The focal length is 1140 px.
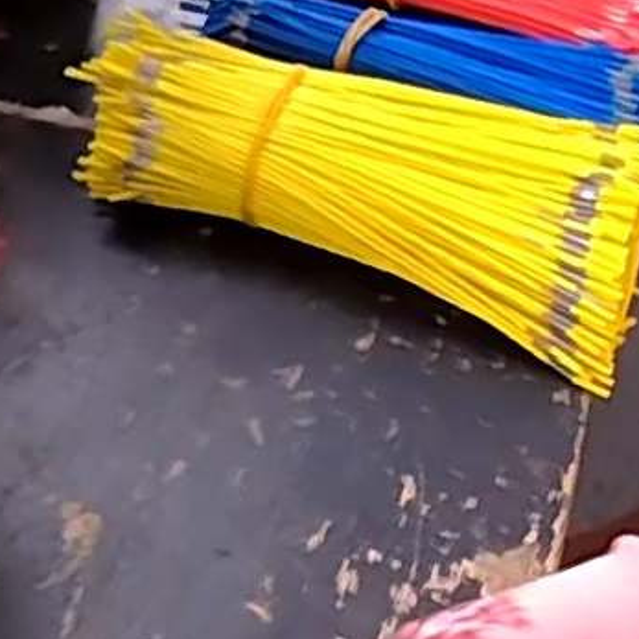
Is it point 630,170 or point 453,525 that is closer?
point 453,525

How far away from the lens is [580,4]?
22.60 inches

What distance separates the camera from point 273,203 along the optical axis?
1.533 feet

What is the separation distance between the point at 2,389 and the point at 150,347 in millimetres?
60

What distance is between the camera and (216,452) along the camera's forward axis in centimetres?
43.1

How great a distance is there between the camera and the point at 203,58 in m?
0.50

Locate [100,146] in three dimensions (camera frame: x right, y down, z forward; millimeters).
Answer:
(-94, -74, 485)

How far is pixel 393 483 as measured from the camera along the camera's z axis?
0.42 metres

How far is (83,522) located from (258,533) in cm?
6.4

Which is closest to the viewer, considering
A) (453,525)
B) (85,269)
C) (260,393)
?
(453,525)

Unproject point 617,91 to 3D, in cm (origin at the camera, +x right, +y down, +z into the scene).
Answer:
(13.9, -10.7, 53.1)

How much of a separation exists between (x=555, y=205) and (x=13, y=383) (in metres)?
0.23

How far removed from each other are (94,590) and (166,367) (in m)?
0.10

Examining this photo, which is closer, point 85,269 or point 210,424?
point 210,424

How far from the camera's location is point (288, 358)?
0.46 meters

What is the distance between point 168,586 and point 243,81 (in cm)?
21.7

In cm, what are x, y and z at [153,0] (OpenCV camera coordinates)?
(-9.2, -17.7, 62.9)

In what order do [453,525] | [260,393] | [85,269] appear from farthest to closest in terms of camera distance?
[85,269] > [260,393] > [453,525]

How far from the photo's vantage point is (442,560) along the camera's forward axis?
1.297ft

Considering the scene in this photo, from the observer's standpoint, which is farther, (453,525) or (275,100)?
(275,100)

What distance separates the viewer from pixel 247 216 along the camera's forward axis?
483 mm

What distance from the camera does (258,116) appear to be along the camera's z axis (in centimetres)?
47.3

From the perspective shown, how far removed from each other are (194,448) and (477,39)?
0.824ft
